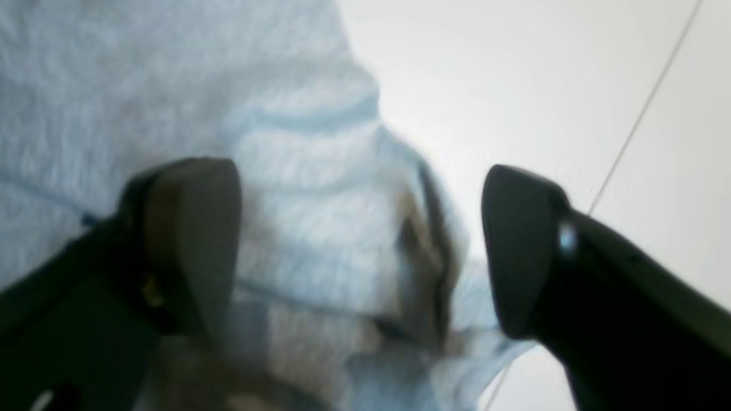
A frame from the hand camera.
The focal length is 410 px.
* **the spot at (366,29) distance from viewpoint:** 0.22 m
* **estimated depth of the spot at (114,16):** 0.20 m
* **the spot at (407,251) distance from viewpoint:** 0.20 m
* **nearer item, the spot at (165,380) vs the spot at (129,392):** the spot at (129,392)
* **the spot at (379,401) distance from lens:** 0.19 m
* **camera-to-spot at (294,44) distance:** 0.21 m
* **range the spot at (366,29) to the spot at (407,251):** 0.12 m
